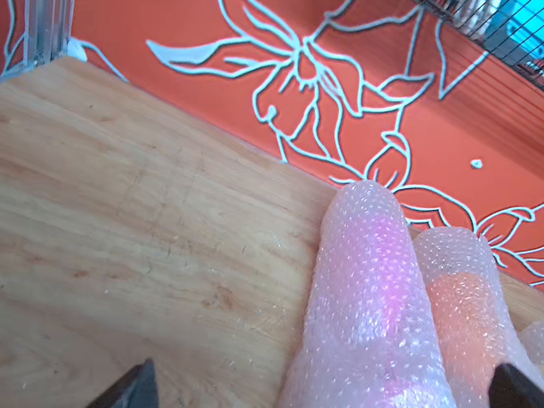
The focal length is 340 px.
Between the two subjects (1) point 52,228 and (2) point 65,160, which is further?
(2) point 65,160

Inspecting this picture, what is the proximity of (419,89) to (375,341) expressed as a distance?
350 mm

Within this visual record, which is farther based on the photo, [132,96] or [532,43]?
[132,96]

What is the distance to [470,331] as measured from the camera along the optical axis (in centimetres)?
30.9

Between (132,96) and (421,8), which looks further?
(132,96)

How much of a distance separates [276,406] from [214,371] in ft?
0.179

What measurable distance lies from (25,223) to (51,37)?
0.300m

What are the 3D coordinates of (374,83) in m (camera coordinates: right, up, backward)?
(0.151, 0.165, -0.469)

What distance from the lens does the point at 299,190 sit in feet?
1.608

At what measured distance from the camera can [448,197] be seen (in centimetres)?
54.4

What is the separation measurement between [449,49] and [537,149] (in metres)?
0.217

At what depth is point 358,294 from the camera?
0.301m

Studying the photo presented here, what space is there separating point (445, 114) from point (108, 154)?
448 millimetres

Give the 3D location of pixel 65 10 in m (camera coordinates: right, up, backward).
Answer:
(-0.266, 0.239, -0.481)

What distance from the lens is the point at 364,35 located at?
1.438ft

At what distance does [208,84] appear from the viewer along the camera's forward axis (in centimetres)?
51.2

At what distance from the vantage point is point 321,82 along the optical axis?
1.581 ft

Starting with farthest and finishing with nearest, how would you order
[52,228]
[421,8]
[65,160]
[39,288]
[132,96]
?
[132,96] → [421,8] → [65,160] → [52,228] → [39,288]

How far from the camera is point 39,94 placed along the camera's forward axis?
1.372 feet

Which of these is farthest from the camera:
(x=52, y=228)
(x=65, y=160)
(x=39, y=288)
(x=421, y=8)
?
(x=421, y=8)

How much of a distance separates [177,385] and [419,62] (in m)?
0.450

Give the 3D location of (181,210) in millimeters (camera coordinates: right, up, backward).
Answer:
(-92, -6, -376)

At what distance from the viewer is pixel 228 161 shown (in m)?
0.471
